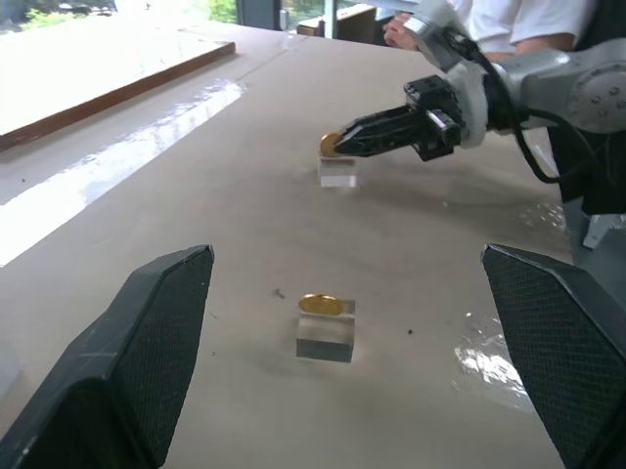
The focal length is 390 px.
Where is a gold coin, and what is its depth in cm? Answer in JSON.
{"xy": [325, 305], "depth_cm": 19.9}
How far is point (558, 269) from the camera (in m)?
0.07
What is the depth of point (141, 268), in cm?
7.9
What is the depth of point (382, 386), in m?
0.19
